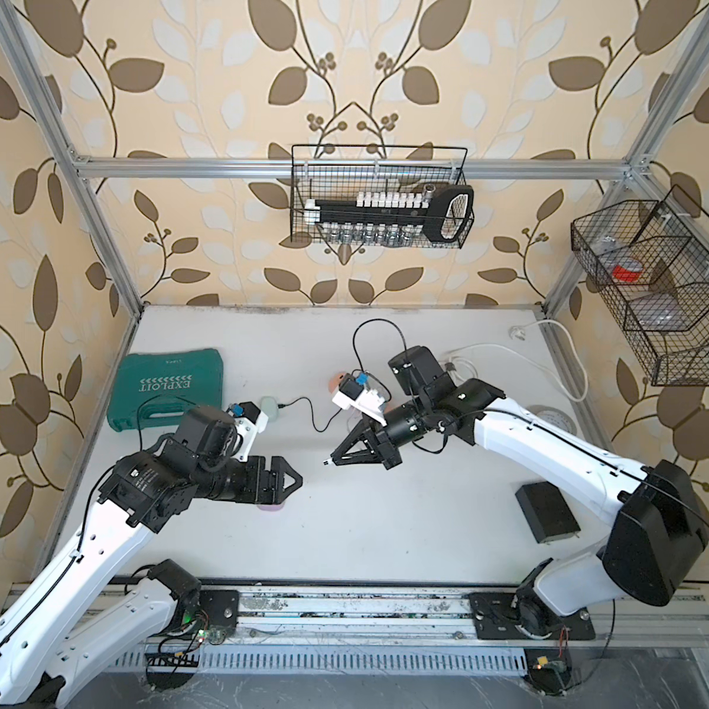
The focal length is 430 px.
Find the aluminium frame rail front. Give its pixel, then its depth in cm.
(142, 637), 59.5 cm
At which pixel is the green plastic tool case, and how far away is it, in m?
(145, 392), 0.995 m
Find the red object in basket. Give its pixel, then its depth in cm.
(626, 270), 81.1 cm
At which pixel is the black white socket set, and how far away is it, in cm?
(441, 212), 84.5 cm
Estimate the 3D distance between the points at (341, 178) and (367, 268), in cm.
28.6
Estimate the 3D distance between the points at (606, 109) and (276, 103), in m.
0.648
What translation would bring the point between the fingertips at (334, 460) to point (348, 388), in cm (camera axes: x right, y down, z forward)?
2.0, -12.1, -4.5
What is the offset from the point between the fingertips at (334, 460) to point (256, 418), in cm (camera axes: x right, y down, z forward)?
-12.3, -7.3, -3.1
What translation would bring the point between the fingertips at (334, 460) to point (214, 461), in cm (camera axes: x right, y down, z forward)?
-16.2, -3.5, -14.5
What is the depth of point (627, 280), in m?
0.837
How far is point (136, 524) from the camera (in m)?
0.460
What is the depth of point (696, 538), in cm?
45.3
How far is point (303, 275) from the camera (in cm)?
118.6
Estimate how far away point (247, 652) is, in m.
0.720
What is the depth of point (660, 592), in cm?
43.0
